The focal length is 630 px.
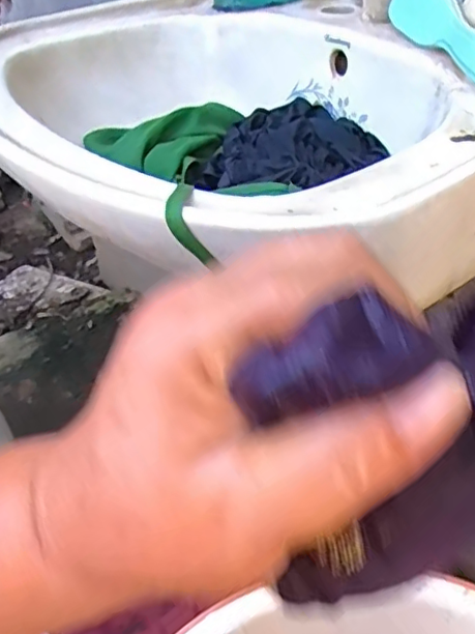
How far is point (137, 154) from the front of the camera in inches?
18.38

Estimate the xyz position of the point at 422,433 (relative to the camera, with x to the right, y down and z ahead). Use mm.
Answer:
(38, 24, 128)

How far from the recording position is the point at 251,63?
1.930 ft

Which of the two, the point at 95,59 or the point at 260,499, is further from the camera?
the point at 95,59

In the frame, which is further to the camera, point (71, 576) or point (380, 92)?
point (380, 92)

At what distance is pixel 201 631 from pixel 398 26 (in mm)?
468

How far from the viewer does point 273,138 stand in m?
0.456

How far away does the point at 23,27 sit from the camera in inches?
22.45

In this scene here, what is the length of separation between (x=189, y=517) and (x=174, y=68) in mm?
539

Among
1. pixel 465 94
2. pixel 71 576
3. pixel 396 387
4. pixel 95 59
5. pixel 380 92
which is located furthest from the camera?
pixel 95 59

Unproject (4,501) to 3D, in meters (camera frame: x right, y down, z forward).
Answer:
(-0.064, 0.051, 0.176)

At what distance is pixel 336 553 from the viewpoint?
14.6cm

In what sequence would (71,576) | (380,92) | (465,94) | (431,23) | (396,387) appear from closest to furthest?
(396,387)
(71,576)
(465,94)
(431,23)
(380,92)

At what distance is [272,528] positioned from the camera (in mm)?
136

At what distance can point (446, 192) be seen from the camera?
282 millimetres

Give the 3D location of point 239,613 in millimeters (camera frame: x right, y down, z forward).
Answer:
(2, 207, 445)

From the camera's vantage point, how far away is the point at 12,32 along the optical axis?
56.0 centimetres

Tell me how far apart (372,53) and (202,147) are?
6.14 inches

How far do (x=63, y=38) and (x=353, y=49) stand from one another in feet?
0.889

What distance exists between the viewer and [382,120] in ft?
1.624

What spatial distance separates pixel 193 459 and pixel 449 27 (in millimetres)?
397

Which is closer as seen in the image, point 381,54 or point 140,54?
point 381,54
